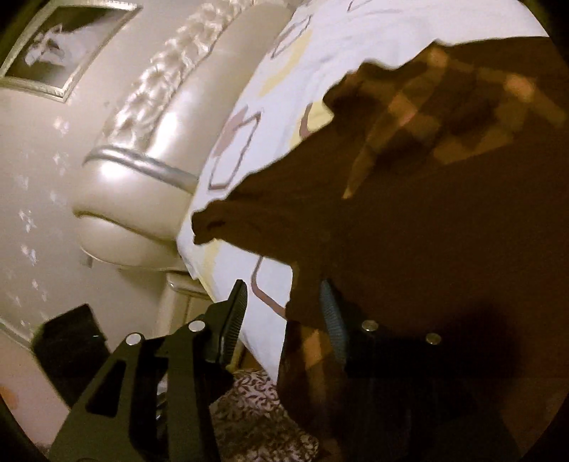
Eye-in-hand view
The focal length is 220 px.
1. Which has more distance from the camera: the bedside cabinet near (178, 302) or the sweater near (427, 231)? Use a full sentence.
Between the bedside cabinet near (178, 302) and the sweater near (427, 231), the one that lies farther from the camera is the bedside cabinet.
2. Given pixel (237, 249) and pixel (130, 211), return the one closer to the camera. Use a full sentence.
Of pixel (237, 249) and pixel (130, 211), nearest the camera position is pixel (237, 249).
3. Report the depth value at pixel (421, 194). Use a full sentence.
Pixel (421, 194) lies at roughly 3.9 inches from the camera.
